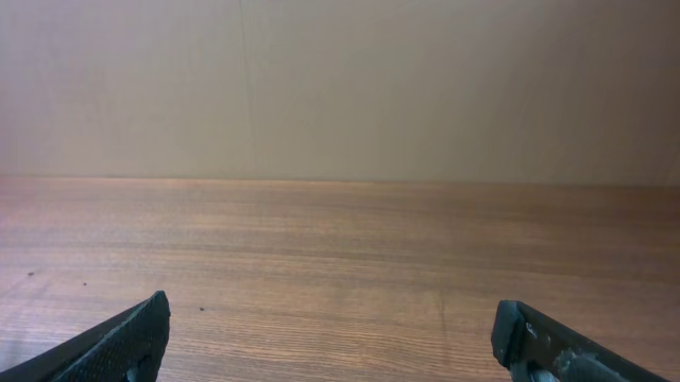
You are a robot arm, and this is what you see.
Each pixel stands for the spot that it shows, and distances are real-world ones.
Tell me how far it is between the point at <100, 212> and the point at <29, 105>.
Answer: about 11.6 in
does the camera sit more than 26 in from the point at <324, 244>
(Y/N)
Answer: N
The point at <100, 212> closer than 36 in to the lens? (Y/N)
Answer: Y
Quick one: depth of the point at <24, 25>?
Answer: about 22.8 in
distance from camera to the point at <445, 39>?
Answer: about 20.6 in
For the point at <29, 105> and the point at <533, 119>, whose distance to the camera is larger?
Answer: the point at <29, 105>
